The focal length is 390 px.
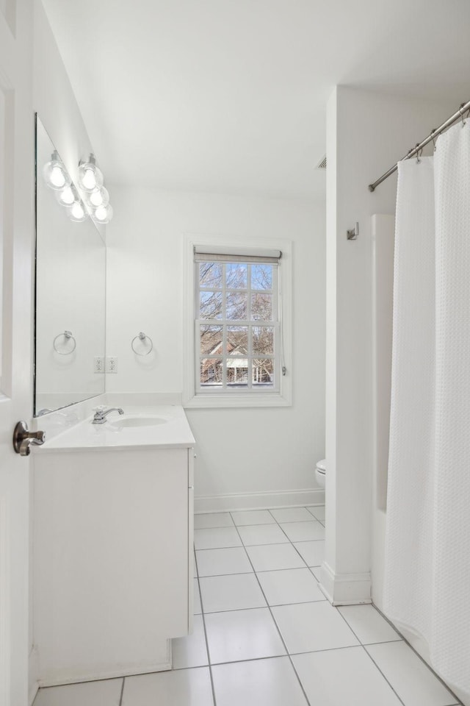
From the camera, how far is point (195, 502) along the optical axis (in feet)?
9.53

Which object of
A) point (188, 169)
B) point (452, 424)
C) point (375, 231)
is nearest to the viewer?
point (452, 424)

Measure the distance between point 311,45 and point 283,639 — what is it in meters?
2.45

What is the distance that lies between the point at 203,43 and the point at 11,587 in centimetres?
196

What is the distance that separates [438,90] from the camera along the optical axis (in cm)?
191

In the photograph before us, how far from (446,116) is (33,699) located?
3.06 metres

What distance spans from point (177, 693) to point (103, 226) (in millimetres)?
2597

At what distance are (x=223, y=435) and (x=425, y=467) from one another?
1.72 metres

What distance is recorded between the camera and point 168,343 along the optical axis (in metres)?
2.89

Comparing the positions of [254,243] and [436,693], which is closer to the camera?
[436,693]

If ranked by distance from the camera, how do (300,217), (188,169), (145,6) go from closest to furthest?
1. (145,6)
2. (188,169)
3. (300,217)

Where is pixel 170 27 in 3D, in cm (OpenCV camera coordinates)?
(-25, -127, 153)

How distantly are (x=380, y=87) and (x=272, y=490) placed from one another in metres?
2.65

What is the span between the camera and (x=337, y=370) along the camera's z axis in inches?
73.7

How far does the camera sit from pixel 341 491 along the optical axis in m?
1.86

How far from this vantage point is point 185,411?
293 cm

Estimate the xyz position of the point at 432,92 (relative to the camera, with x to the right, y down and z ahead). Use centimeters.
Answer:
(98, -128, 193)

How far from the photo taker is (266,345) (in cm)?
315

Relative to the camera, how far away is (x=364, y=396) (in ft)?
6.21

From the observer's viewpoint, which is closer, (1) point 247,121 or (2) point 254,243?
(1) point 247,121

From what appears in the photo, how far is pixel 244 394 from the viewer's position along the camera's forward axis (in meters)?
3.06

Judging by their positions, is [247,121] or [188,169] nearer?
[247,121]

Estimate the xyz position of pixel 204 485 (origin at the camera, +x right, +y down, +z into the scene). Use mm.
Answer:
(-229, 996, 2938)
